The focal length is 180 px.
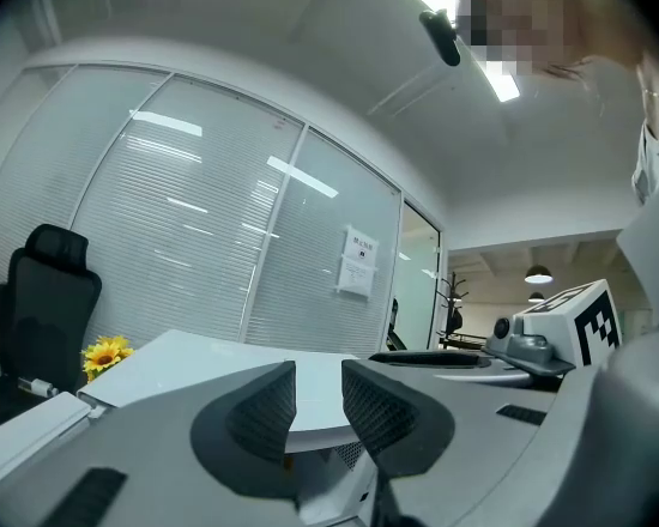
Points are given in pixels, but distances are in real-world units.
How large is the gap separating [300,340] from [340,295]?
1.296ft

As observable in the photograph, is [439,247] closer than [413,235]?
No

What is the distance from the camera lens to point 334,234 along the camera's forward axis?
1.21 metres

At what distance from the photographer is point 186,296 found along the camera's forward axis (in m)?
0.70

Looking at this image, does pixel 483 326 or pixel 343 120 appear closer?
pixel 343 120

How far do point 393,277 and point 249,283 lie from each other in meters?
1.13

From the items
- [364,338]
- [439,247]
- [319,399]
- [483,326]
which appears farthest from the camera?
[483,326]

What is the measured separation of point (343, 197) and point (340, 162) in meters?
0.31

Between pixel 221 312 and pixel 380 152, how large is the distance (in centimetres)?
187.2

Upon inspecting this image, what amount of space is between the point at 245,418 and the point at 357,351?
1327 millimetres

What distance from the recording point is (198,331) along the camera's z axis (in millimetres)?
713

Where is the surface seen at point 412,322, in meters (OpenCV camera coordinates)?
(0.832, 0.580, 1.661)

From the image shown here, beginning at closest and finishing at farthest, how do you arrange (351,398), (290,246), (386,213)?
(351,398)
(290,246)
(386,213)

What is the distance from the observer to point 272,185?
1.00 metres

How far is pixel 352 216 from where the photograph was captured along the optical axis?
4.316ft

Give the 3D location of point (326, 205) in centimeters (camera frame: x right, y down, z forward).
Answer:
(-1.8, -39.4, 119.6)

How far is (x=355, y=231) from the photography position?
1.30 meters

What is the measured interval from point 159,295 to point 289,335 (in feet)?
2.31

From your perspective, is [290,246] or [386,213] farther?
[386,213]

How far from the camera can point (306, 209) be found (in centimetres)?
110.9

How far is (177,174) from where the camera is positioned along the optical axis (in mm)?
714

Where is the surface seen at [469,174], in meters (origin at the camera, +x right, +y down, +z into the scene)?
(2.022, -1.309, 2.147)

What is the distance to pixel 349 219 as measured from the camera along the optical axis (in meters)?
1.29
